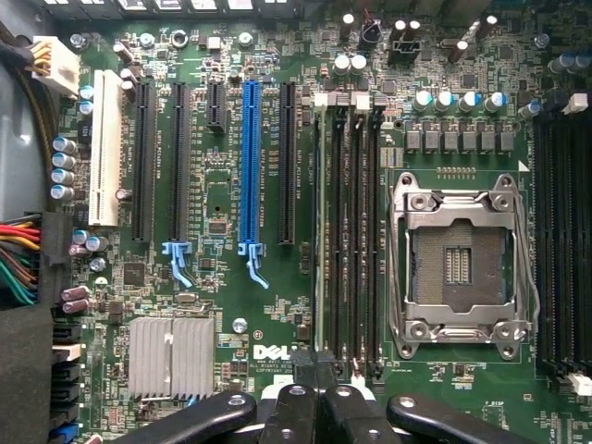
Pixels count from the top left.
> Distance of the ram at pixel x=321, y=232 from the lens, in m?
It's 0.180 m away.
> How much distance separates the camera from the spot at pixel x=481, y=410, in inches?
It's about 7.9 in away.
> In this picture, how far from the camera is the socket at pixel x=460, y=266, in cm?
20.3 cm or so.
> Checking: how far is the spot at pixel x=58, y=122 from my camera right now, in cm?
I'd estimate 21.3 cm.
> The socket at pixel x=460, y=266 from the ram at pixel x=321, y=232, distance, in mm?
Approximately 85 mm.
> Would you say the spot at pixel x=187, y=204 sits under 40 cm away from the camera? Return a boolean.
true
